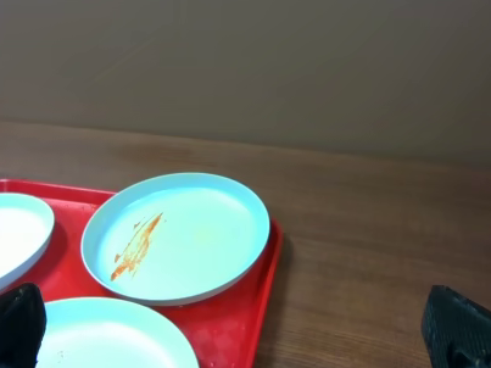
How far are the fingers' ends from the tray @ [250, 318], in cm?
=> 24.3 cm.
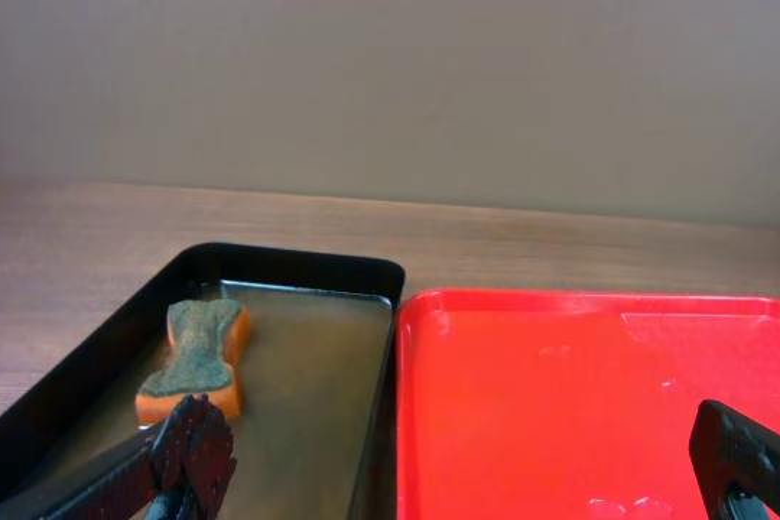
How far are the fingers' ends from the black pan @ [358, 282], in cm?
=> 32.6 cm.
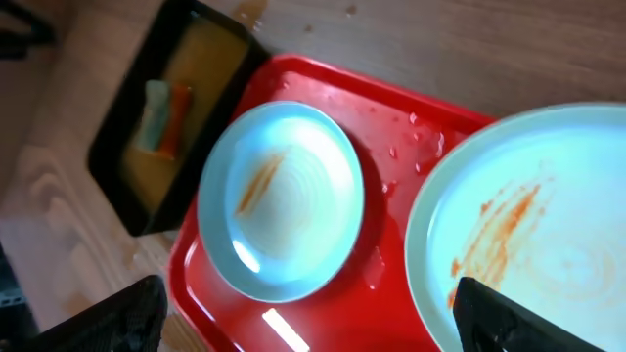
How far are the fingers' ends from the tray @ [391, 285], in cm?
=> 17.5 cm.
